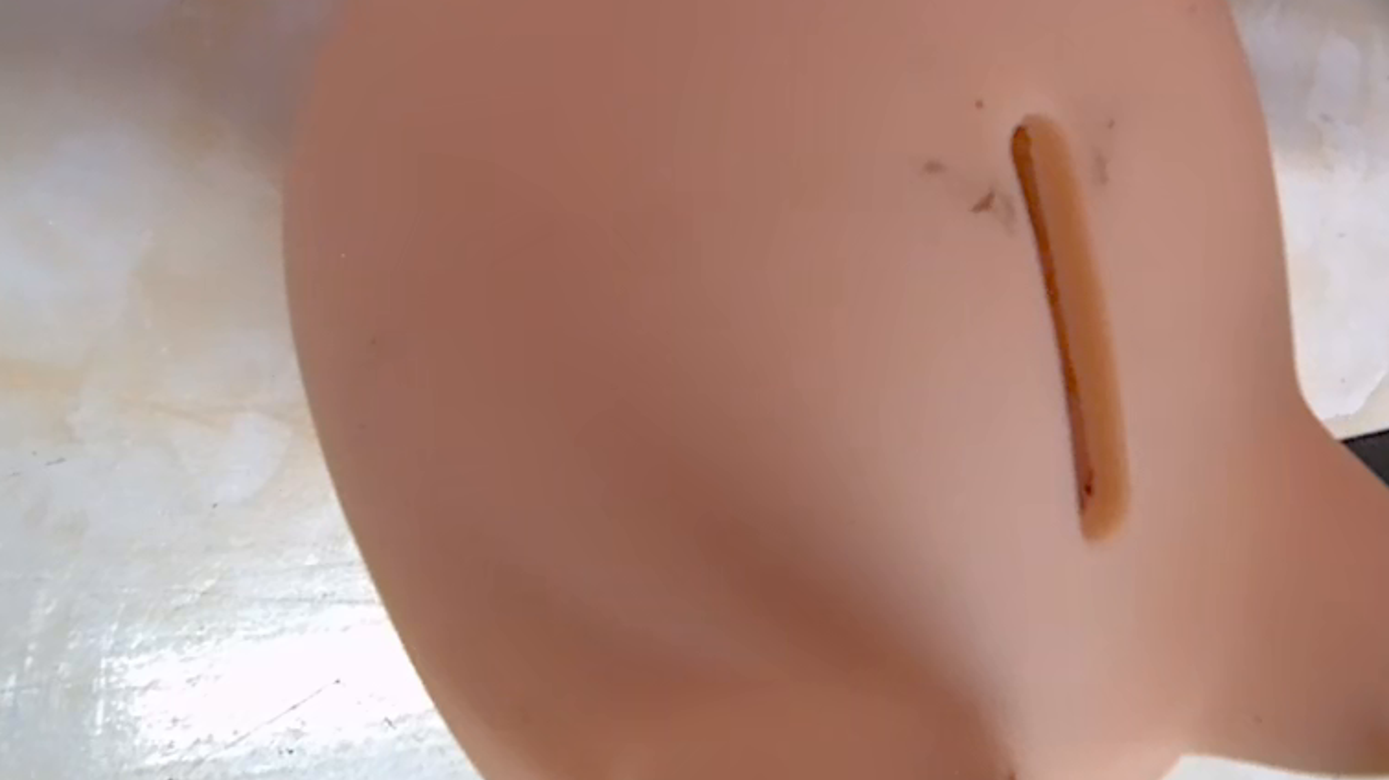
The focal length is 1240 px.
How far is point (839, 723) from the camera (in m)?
0.090
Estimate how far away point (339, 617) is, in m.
0.175
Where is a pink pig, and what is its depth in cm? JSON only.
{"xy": [782, 378], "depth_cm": 8.8}
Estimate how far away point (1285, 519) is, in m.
0.109
